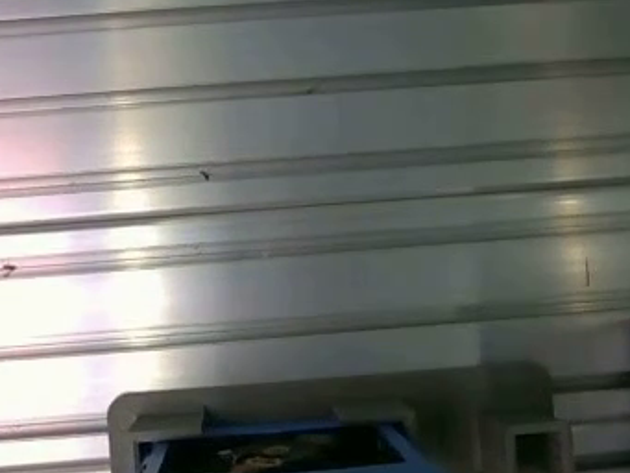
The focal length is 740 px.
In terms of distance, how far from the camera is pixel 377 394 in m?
0.36

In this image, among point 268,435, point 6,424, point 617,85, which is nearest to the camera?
point 268,435

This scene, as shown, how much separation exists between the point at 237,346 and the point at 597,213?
0.19 m

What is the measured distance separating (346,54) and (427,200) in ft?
0.27

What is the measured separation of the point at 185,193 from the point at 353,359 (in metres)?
0.12

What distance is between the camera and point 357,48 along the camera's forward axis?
0.37 metres

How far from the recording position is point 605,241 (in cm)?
38.0

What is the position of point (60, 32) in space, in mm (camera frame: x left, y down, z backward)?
(128, -102, -357)

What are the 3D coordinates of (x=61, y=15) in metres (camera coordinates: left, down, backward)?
(0.127, -0.110, -0.356)

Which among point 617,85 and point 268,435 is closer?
point 268,435

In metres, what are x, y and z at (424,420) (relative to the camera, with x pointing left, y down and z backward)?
(-0.053, 0.090, -0.364)

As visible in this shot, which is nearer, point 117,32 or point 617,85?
point 117,32

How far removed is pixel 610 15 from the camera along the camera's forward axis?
15.09 inches

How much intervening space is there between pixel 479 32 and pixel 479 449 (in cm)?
20.8

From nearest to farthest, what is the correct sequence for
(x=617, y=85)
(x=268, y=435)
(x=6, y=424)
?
1. (x=268, y=435)
2. (x=6, y=424)
3. (x=617, y=85)

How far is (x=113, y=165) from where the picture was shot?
0.36 m

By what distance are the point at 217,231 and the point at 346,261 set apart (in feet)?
0.22

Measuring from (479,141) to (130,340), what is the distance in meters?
0.20

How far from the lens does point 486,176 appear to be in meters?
0.38

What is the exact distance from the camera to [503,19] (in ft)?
1.24

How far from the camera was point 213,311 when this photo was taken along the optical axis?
360 millimetres

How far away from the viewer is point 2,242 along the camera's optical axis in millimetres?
350
